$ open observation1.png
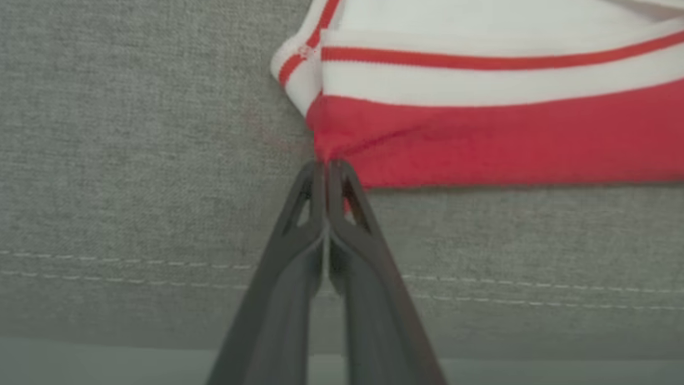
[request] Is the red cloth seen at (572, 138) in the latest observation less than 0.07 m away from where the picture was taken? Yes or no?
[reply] No.
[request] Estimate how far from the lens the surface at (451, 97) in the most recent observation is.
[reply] 0.12 m.
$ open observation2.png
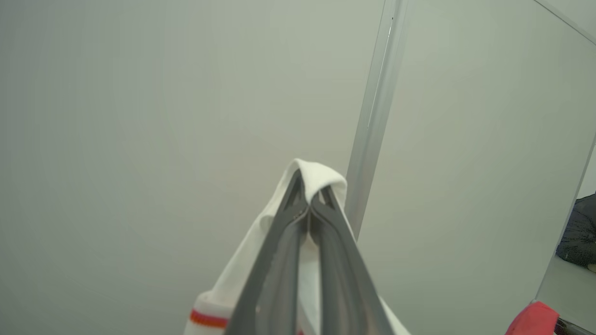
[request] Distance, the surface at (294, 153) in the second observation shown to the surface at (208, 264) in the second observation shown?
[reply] 0.28 m.
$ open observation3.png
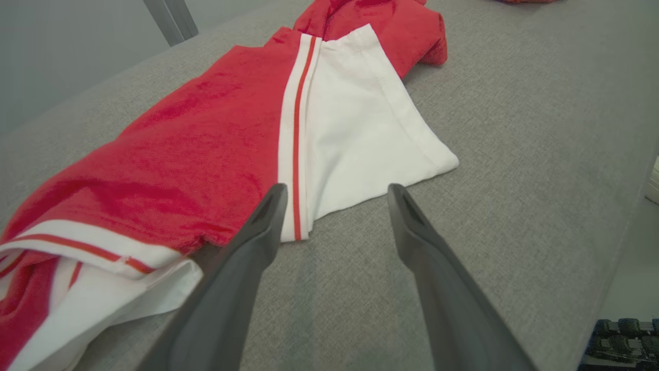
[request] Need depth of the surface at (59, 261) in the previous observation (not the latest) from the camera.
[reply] 0.37 m.
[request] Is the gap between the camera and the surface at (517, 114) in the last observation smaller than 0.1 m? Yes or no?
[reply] No.
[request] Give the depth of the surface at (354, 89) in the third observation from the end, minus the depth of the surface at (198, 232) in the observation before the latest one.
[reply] -0.33 m.
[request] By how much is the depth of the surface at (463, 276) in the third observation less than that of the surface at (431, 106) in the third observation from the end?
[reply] 0.05 m.
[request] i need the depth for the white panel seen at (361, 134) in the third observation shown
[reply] 0.19 m.
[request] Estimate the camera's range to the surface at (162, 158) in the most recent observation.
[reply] 0.14 m.
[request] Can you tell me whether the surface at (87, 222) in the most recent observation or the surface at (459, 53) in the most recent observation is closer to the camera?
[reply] The surface at (87, 222) in the most recent observation.
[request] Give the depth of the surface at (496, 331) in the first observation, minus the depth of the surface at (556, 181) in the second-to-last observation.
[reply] -0.67 m.
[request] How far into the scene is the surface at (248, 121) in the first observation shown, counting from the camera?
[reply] 0.12 m.
